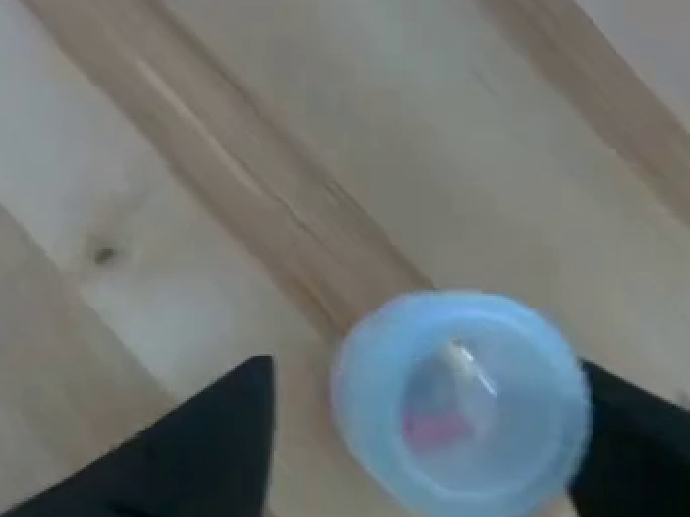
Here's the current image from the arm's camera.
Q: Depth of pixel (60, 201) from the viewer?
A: 5.9 in
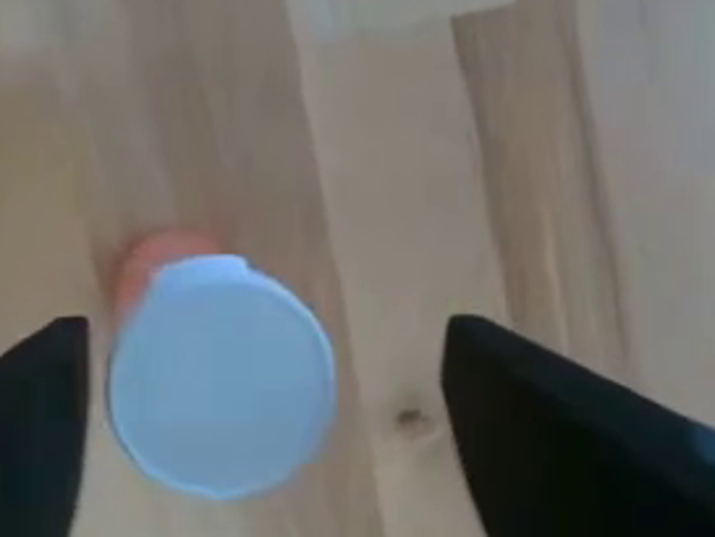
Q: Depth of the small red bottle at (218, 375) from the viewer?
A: 3.9 in
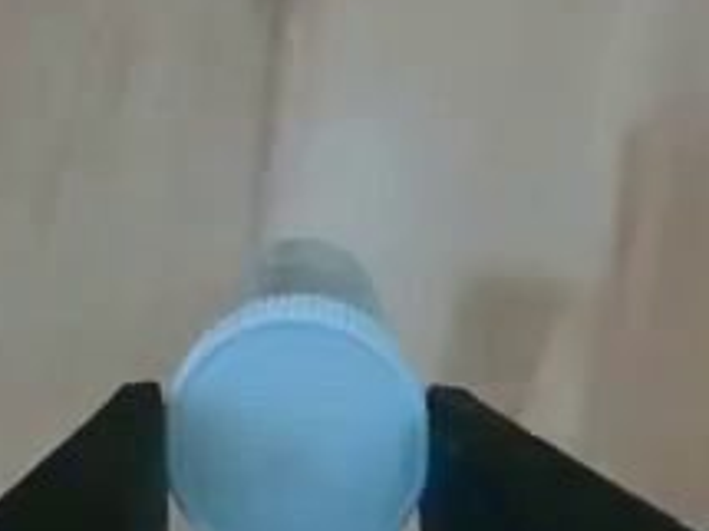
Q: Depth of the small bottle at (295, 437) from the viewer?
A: 3.9 in
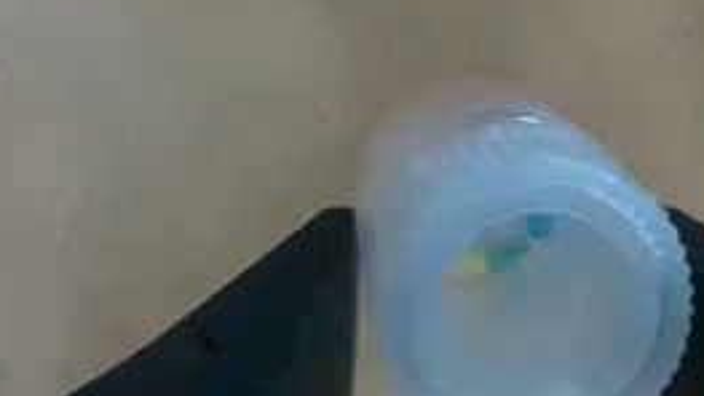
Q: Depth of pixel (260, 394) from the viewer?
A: 2.6 in
